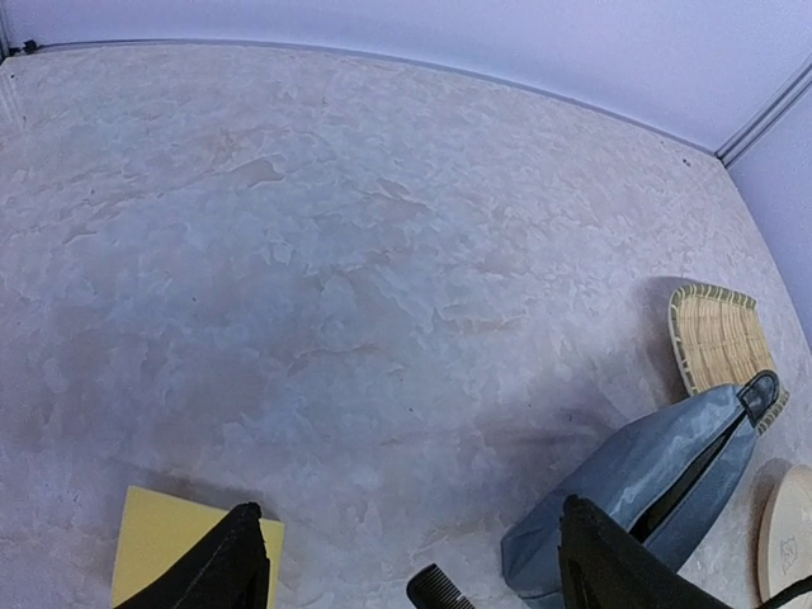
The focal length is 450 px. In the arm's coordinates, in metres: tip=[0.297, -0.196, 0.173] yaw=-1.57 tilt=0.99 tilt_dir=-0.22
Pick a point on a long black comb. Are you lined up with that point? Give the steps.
Long black comb: pixel (429, 590)
Going straight down, the gripper lands at: (320, 528)
Error right in the picture ≈ 0.065 m
Error up in the picture ≈ -0.039 m
Picture right, in the arm's axes = (cos(yaw), sin(yaw)) = (cos(-1.57), sin(-1.57)) = (0.001, -1.000)
Picture up, in the arm's axes = (-sin(yaw), cos(yaw)) = (1.000, 0.001)
Move = error right * picture right + error up * picture up = 0.065 * (0.001, -1.000) + (-0.039) * (1.000, 0.001) = (-0.039, -0.065) m
New position = tip + move = (0.297, -0.196) + (-0.039, -0.065) = (0.258, -0.261) m
Distance to move = sqrt((-0.039)^2 + (-0.065)^2) = 0.076 m
Lined up (within 0.02 m)? 0.076 >= 0.02, so no
